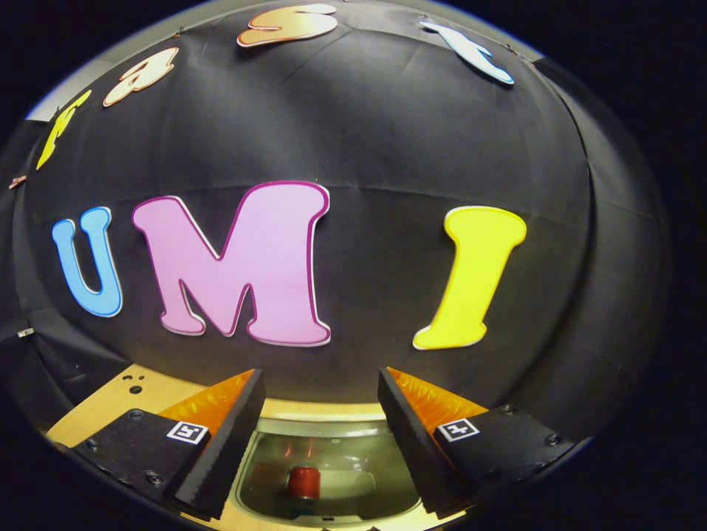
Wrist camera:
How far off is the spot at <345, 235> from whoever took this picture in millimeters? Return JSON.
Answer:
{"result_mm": 329}
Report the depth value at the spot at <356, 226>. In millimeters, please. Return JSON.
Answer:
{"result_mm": 325}
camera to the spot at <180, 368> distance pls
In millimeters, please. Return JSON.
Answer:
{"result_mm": 440}
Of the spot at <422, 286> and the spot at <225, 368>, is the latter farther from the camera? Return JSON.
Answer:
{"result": true}
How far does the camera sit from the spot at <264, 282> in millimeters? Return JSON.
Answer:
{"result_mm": 343}
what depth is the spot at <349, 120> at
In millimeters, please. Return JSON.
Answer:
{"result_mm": 271}
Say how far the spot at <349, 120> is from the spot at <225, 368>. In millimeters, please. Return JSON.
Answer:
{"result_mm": 588}
